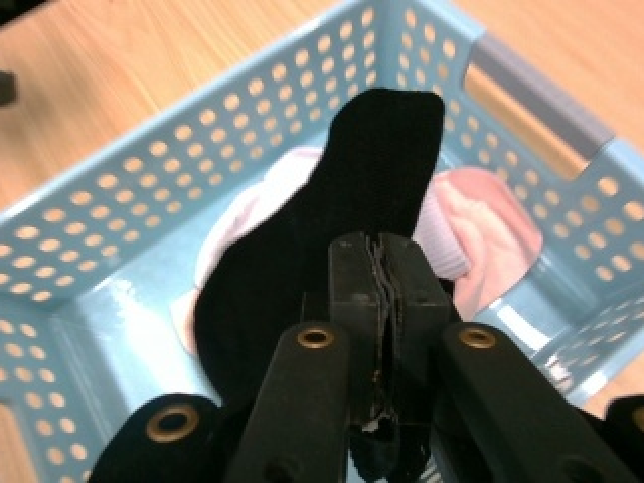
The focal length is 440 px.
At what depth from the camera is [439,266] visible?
0.756 ft

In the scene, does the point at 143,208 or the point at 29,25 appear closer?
the point at 143,208

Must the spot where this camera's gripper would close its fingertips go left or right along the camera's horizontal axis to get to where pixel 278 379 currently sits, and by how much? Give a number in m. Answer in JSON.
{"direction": "left", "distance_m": 0.018}

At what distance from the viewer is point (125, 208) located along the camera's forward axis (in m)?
0.242

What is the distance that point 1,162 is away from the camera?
1.060ft

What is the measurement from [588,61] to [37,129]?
1.320 feet

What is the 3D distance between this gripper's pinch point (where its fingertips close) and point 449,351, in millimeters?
46

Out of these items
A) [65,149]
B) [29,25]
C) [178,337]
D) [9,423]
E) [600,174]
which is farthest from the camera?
[29,25]

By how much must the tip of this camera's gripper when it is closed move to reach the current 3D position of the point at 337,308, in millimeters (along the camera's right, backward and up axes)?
(-9, 32, -6)

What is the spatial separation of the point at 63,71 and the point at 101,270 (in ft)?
0.613

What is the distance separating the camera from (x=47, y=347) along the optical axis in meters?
0.251

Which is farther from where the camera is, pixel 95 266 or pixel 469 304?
pixel 95 266

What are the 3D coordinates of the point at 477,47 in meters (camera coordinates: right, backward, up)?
(0.077, -0.212, 0.096)

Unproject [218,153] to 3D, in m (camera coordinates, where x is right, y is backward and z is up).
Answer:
(-0.059, -0.253, 0.050)

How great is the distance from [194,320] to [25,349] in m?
0.089

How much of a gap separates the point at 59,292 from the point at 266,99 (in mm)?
166

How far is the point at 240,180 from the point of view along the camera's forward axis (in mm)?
282

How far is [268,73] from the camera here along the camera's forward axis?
0.759 feet

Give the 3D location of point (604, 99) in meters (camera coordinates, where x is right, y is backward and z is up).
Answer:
(0.189, -0.286, 0.095)

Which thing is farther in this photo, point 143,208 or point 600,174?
point 143,208

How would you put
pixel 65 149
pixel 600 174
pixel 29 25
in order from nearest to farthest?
pixel 600 174, pixel 65 149, pixel 29 25

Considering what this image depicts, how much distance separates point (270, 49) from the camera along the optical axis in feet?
0.734

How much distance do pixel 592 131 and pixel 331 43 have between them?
140mm

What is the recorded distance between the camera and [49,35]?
36.6 centimetres

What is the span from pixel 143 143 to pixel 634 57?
0.324 meters

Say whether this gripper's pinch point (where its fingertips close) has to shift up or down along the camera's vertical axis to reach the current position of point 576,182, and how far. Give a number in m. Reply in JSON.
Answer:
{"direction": "up", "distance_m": 0.035}

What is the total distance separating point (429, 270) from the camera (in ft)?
0.296
